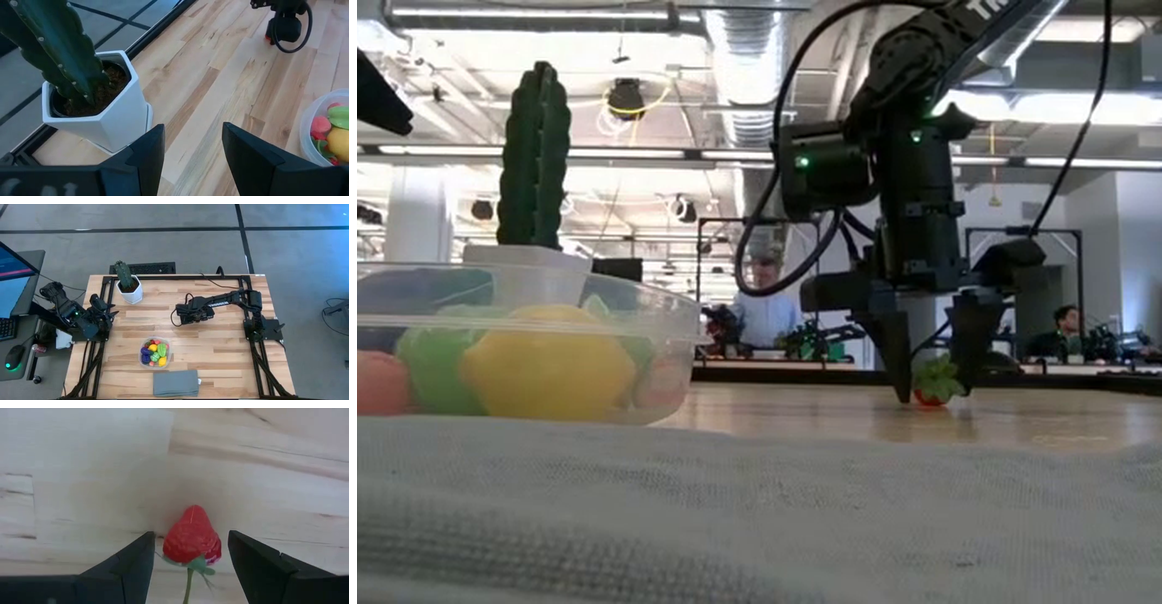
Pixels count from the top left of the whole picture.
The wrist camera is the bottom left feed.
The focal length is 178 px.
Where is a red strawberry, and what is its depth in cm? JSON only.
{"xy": [190, 539], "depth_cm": 8.8}
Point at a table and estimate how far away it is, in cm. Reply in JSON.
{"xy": [81, 472], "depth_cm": 9.6}
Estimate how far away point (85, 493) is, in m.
0.100
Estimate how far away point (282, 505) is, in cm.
11.4
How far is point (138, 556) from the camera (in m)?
0.073
